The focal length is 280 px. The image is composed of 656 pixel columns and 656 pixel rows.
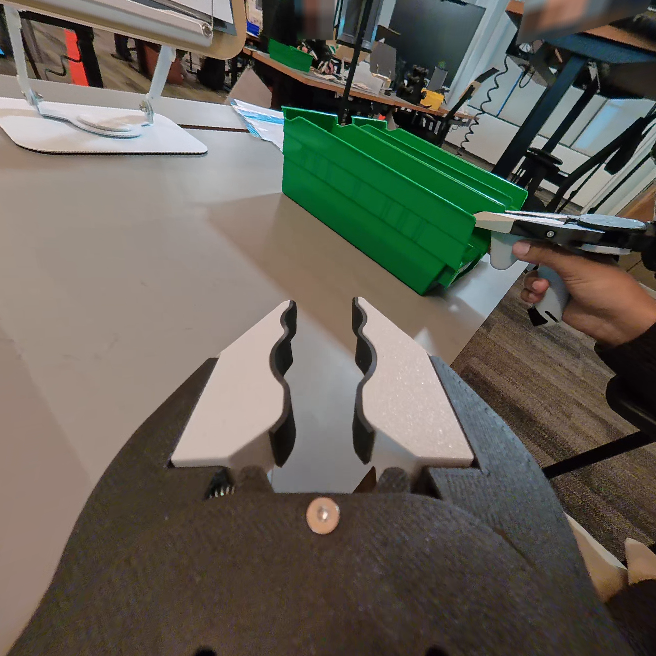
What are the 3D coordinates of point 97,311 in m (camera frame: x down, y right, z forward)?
(-0.012, -0.164, 0.195)

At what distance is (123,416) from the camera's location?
6.10 inches

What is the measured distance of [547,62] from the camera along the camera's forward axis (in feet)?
4.771

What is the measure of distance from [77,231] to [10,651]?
0.298 m

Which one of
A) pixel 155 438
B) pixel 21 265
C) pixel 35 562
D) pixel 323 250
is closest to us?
pixel 155 438

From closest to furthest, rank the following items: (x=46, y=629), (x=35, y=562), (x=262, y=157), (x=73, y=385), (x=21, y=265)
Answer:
(x=46, y=629) < (x=35, y=562) < (x=73, y=385) < (x=21, y=265) < (x=262, y=157)

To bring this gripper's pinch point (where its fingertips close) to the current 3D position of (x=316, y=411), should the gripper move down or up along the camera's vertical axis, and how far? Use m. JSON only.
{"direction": "down", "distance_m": 0.072}

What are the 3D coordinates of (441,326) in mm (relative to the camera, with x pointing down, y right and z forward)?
(-2, 123, 299)

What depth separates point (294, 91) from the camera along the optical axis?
7.297 feet

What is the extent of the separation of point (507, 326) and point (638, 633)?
1.833m

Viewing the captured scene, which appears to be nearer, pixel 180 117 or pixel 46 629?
pixel 46 629

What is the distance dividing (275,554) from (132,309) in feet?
0.709

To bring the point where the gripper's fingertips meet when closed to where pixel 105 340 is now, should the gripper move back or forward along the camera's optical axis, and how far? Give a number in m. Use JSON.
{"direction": "forward", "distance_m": 0.029}

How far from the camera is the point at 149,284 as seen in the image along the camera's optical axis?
0.224 m

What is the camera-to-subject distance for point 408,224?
11.63 inches

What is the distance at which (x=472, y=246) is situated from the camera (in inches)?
13.37

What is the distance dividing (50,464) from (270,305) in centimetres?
16.6

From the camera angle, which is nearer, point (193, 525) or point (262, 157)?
point (193, 525)

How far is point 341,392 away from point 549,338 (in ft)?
7.014

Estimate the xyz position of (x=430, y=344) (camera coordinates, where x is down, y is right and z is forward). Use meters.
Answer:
(0.017, 0.102, 0.273)

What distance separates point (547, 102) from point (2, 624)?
2.026 meters

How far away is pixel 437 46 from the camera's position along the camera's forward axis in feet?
15.610

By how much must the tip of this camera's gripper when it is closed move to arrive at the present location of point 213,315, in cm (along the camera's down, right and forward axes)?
(0.4, -9.2, 6.9)

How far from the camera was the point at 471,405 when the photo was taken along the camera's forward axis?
77 mm

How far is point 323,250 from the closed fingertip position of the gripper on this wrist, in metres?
0.201

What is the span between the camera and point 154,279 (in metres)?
0.229
